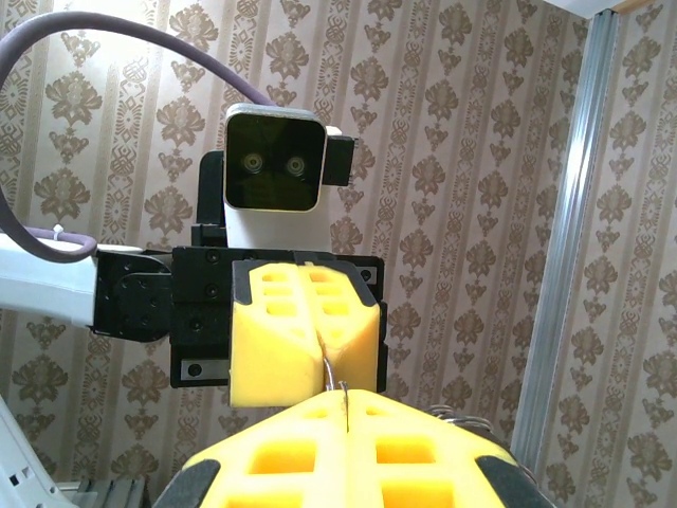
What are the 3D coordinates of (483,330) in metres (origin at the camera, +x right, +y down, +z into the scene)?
(0.282, 0.153, 0.816)

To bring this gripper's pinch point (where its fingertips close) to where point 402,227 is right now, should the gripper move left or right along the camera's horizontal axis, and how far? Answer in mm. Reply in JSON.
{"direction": "right", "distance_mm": 108}

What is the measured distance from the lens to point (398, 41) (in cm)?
70.3

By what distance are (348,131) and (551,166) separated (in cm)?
43.3

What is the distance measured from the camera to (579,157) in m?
0.809

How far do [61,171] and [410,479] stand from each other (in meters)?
0.667

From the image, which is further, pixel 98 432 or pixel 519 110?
pixel 519 110

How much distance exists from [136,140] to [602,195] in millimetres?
817

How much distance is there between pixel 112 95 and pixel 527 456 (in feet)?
3.293

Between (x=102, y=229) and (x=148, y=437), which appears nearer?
(x=102, y=229)

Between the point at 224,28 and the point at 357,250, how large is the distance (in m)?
0.404

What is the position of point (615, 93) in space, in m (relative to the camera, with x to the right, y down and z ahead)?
(0.521, -0.304, 0.777)

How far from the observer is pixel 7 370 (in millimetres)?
576

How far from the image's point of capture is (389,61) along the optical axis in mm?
702

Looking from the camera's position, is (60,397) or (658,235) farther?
(658,235)

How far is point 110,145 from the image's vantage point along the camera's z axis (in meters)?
0.587

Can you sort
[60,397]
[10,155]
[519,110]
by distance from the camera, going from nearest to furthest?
[10,155] < [60,397] < [519,110]

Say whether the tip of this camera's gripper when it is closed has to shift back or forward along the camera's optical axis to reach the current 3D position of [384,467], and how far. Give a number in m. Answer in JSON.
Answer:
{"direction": "back", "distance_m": 0.032}

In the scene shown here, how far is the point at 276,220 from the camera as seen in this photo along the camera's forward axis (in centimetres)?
19.0

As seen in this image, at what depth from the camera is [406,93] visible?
2.352 feet

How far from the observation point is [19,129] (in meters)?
0.551

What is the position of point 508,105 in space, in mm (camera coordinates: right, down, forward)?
(318, -282, 782)

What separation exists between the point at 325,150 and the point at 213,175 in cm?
11.7

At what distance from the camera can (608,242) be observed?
0.758 metres

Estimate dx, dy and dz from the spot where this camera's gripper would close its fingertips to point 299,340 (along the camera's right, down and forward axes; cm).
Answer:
(-1.3, -1.1, 2.3)

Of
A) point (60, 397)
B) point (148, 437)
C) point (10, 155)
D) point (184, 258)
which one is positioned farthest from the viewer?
point (148, 437)

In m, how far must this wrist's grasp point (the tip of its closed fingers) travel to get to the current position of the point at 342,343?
0.028
